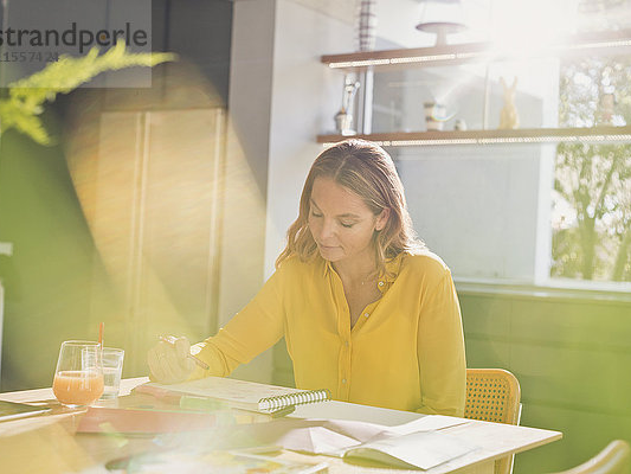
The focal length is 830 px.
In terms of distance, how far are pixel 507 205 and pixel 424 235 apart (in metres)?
0.47

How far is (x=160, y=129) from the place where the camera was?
15.0 feet

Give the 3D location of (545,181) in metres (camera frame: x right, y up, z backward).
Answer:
(1.12, 0.27, -4.04)

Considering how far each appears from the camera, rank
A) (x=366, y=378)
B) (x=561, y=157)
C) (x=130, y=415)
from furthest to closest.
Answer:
(x=561, y=157), (x=366, y=378), (x=130, y=415)

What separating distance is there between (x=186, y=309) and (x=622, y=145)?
7.68ft

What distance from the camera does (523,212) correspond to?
4.08 meters

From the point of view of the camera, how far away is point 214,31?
453 cm

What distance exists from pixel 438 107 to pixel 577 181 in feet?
2.62

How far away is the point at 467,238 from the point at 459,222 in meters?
0.09

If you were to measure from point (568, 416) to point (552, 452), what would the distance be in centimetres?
17

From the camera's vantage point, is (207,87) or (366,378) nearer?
(366,378)

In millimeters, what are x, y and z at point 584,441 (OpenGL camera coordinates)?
(1139, -866, -3521)

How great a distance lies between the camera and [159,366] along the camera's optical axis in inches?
66.9

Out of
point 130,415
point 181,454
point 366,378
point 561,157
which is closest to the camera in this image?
point 181,454

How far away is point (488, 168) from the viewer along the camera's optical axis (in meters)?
4.19

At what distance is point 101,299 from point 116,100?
3.66ft

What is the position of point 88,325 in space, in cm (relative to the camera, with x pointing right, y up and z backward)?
(-127, -49, -468)

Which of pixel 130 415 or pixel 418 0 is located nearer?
pixel 130 415

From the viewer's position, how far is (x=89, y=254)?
470 centimetres

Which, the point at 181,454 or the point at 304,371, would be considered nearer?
the point at 181,454

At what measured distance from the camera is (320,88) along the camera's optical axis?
4.54m

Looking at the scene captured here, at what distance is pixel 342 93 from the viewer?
4.61 metres

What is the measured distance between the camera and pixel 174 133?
4547 millimetres
